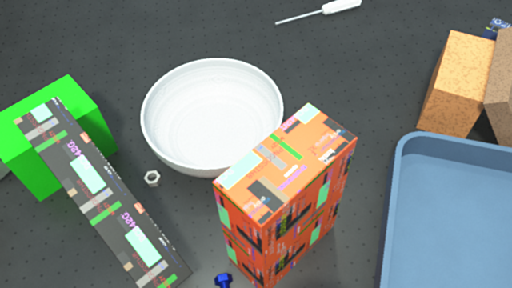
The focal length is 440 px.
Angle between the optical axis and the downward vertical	35 degrees
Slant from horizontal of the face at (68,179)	24 degrees
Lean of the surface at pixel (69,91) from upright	90 degrees
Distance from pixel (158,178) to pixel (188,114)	96 millimetres
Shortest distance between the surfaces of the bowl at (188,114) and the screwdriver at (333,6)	137 millimetres
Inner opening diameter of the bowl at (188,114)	155 millimetres
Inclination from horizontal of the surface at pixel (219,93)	39 degrees
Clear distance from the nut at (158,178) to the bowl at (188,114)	20 millimetres
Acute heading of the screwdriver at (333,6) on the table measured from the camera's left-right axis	21 degrees
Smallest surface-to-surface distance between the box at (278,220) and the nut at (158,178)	124 millimetres
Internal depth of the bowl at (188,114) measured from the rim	49 millimetres
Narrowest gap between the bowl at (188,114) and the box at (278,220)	46 millimetres
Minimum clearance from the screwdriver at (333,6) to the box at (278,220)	281 millimetres
